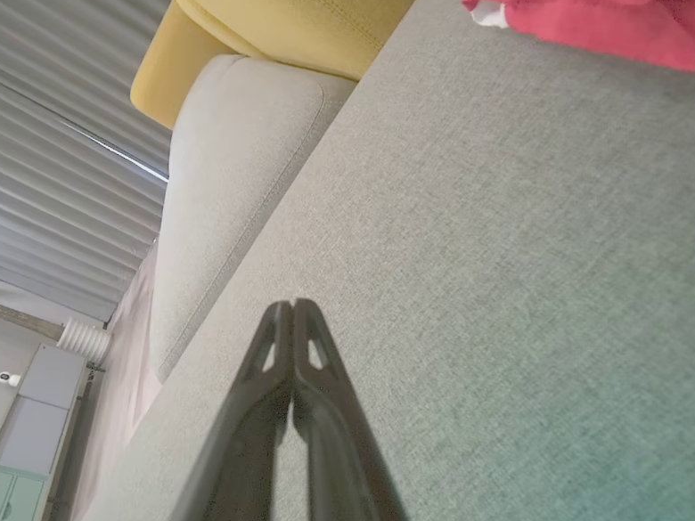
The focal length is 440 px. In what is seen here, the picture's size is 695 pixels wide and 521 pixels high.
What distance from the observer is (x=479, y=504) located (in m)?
0.138

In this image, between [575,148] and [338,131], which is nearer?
[575,148]

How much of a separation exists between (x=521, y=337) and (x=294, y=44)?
65.2cm

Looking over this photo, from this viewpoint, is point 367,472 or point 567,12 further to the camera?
point 567,12

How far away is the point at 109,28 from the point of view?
3.036 m

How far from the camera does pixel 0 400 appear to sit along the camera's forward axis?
252.5 cm

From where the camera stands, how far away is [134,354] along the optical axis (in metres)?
2.432

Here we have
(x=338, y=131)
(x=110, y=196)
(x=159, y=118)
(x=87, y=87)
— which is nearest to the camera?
(x=338, y=131)

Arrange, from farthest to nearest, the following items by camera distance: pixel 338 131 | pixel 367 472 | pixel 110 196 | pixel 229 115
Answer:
1. pixel 110 196
2. pixel 229 115
3. pixel 338 131
4. pixel 367 472

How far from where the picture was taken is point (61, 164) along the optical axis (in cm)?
327.7

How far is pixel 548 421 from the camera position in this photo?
0.441ft

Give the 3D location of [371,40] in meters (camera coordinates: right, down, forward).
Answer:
(0.025, -0.248, 0.513)

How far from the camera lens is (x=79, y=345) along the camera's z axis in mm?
3126

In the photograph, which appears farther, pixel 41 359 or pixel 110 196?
pixel 110 196

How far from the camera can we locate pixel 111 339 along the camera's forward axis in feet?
10.758

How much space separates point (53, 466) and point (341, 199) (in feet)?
9.019

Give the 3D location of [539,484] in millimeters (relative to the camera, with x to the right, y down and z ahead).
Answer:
(54, 64, 129)

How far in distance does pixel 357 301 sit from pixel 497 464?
10.2 cm

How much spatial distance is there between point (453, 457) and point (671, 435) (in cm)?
6.1

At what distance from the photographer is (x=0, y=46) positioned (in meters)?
2.851

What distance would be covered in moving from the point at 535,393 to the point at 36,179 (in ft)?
13.416

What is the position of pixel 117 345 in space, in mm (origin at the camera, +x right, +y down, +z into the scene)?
(-1655, 616, 2955)

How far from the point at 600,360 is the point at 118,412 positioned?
2.498 meters
